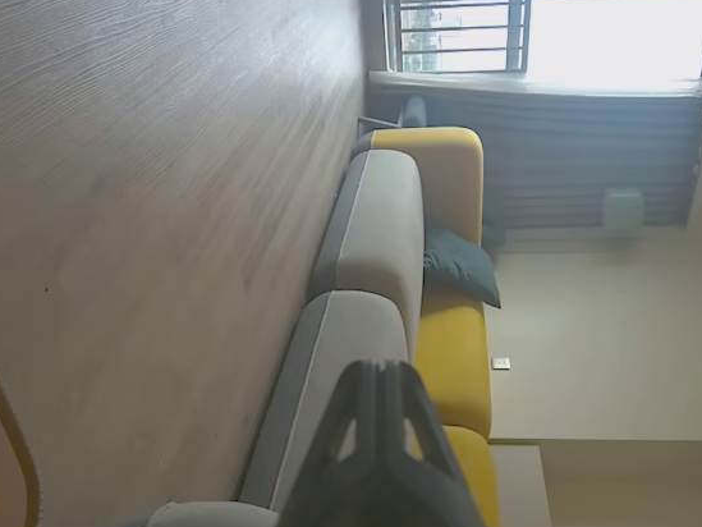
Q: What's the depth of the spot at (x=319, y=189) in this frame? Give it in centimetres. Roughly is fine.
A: 228 cm
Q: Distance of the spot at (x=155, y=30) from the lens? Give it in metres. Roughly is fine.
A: 1.09 m
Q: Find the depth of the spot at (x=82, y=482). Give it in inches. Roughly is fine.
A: 33 in
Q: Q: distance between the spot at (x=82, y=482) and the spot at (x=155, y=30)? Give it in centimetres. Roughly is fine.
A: 73 cm
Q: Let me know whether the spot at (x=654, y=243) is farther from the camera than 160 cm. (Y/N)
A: Y
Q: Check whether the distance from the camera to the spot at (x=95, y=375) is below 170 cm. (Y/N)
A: Y
